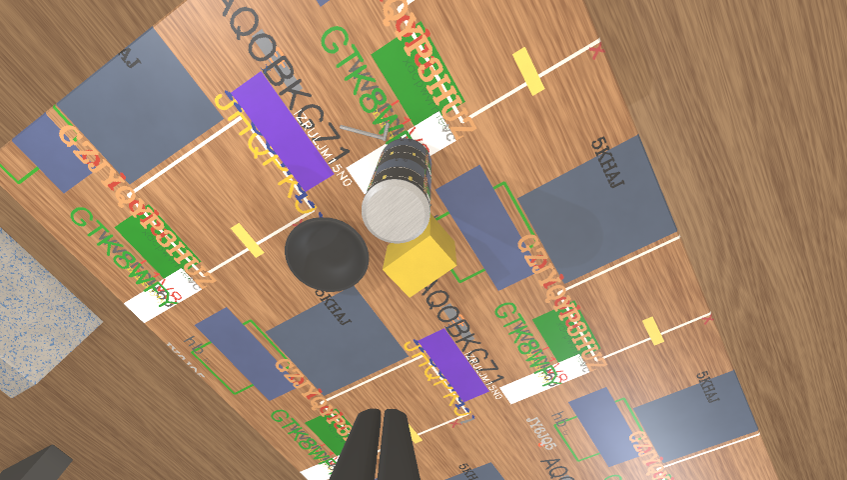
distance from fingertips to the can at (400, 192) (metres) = 0.24
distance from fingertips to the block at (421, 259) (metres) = 0.34
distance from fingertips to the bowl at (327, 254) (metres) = 0.41
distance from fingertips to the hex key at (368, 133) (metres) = 0.37
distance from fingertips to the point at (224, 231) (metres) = 0.45
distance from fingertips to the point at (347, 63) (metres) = 0.38
